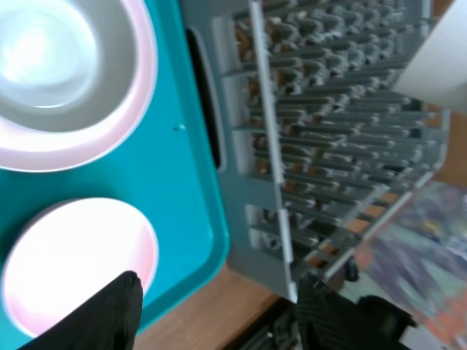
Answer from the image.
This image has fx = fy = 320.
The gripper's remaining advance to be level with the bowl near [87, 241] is 16.5 centimeters.
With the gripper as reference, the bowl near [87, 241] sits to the left.
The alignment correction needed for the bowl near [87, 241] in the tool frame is 12.4 centimeters left and 11.1 centimeters down.
